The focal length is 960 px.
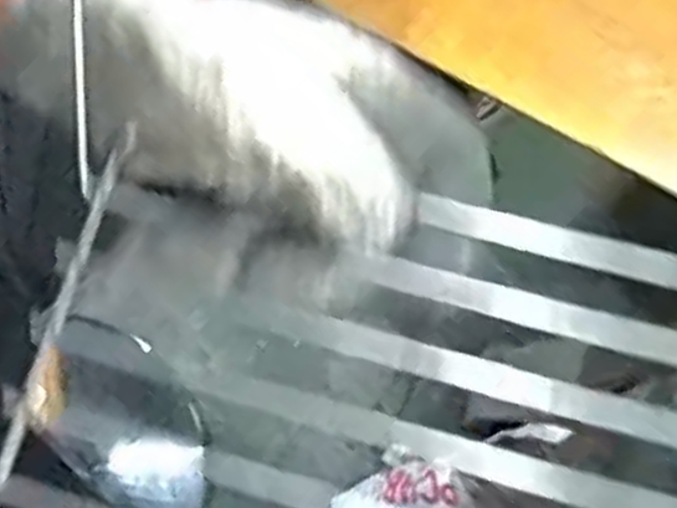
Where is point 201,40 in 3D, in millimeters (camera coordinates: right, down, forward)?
(-37, -57, 246)

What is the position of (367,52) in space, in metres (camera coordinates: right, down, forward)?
(0.007, -0.056, 0.261)

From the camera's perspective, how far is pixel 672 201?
0.516 metres

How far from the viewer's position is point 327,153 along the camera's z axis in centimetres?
24.7

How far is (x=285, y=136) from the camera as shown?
243 millimetres

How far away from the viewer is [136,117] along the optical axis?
0.868 feet

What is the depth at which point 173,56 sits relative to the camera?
0.247m

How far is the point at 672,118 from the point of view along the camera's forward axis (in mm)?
523

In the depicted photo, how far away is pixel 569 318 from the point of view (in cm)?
40.8

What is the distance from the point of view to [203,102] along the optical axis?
245 mm

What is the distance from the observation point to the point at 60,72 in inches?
10.85
